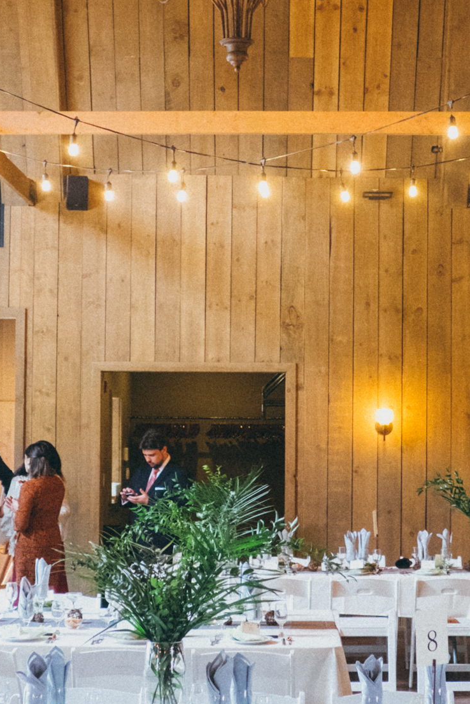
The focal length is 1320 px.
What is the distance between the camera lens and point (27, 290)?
12.3 meters

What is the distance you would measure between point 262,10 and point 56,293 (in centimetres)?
319

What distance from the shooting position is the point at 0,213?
12263 millimetres

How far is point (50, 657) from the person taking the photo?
15.2 ft

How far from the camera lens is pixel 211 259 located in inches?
481

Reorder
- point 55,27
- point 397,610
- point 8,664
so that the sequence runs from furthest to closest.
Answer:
point 55,27
point 397,610
point 8,664

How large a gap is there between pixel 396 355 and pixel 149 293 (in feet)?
7.70

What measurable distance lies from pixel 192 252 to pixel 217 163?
0.85 m

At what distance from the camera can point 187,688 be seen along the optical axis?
4.79 meters

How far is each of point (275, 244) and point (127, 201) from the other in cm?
143

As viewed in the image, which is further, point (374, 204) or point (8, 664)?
point (374, 204)

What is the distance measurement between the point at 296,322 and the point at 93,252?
1.99 metres

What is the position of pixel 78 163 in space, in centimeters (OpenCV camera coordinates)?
(-144, -173, 1216)

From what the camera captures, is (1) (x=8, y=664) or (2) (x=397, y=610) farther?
(2) (x=397, y=610)

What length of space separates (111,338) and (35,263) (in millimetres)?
991

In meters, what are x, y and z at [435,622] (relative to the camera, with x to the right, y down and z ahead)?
(1.14, 1.54, 7.50)

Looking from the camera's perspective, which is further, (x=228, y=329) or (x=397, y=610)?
(x=228, y=329)

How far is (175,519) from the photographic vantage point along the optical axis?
5.42m

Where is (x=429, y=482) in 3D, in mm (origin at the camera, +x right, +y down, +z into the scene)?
(1771, 1185, 11993)

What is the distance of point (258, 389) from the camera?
49.9 ft

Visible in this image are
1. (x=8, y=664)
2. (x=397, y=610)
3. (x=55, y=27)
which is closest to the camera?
(x=8, y=664)

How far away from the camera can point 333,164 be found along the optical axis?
12182 mm

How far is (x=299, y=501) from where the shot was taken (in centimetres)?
1217
